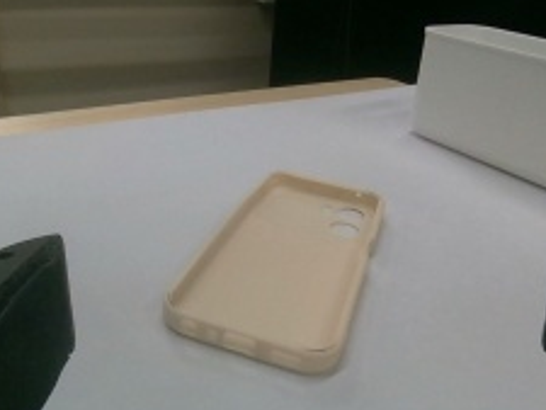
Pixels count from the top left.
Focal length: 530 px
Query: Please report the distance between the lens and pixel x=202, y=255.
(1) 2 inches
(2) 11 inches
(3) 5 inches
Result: (2)
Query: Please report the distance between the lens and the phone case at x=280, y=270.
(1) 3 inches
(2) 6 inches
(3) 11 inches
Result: (3)
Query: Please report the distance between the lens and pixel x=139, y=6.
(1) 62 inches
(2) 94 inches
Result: (1)
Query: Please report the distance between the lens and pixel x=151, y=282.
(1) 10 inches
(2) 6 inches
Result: (1)
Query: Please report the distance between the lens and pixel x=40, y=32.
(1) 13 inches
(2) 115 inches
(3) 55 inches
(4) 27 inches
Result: (3)
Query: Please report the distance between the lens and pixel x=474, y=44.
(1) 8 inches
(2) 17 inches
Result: (2)
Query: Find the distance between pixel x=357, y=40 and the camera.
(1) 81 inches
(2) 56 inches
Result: (2)
